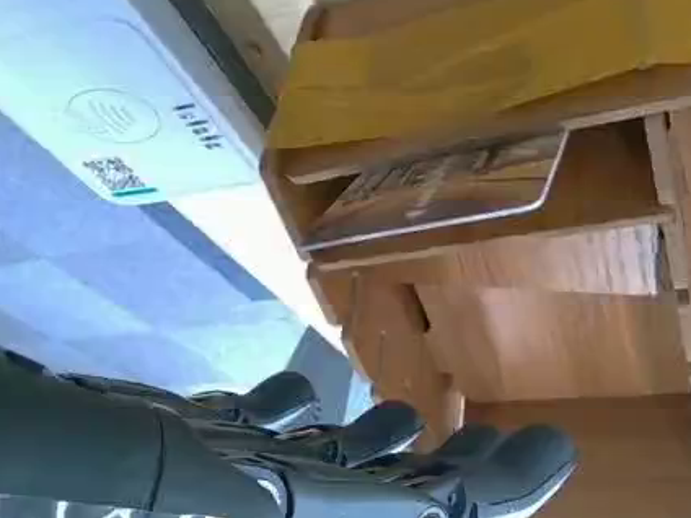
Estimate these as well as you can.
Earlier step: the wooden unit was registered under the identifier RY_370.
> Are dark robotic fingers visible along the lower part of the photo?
Yes, dark robotic fingers are visible along the lower part of the photo.
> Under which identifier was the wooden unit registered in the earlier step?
Identifier RY_370
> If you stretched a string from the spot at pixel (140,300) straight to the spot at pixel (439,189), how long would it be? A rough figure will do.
It comes to 2.2 m.
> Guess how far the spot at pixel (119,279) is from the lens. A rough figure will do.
I'd estimate 2.2 m.
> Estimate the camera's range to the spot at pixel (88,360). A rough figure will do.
Roughly 2.8 m.
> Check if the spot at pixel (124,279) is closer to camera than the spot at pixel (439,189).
No.
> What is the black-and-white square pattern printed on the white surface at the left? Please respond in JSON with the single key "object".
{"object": "QR code"}
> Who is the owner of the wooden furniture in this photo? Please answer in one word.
Unknown
